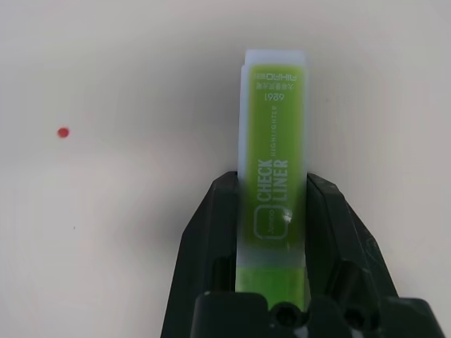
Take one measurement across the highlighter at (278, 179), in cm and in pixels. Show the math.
Physical size ≈ 2.2 cm
Endpoints: (239, 179), (305, 179)
Size in the image = 305 − 239 = 66 px
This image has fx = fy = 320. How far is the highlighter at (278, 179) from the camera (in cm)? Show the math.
Distance from the camera = focal length × physical size / size in the image = 320 × 2.2 / 66 = 10.7 cm
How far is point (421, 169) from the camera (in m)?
0.118
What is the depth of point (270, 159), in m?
0.103
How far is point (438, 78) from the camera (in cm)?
12.0
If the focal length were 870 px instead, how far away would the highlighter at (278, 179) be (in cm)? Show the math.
Distance from the camera = focal length × physical size / size in the image = 870 × 2.2 / 66 = 29.0 cm
